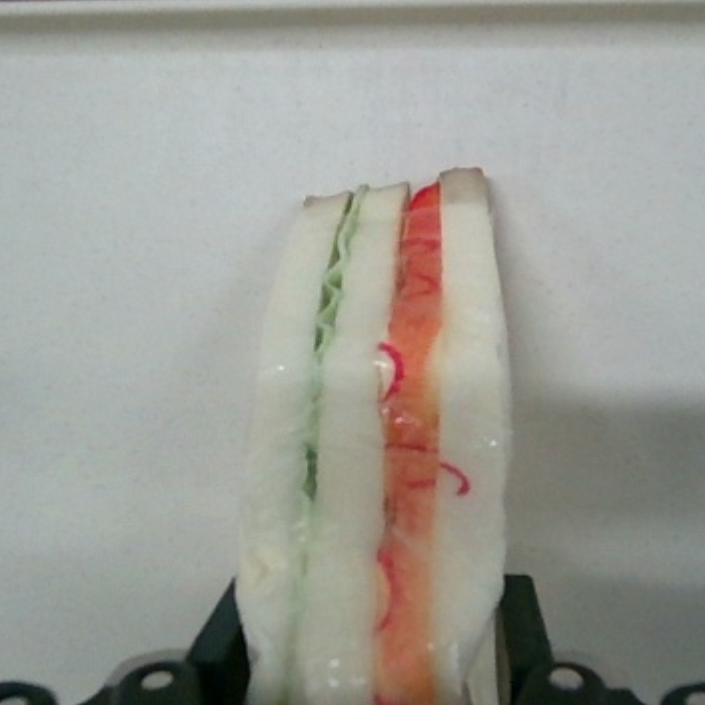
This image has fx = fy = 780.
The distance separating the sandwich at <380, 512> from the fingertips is 4 cm.
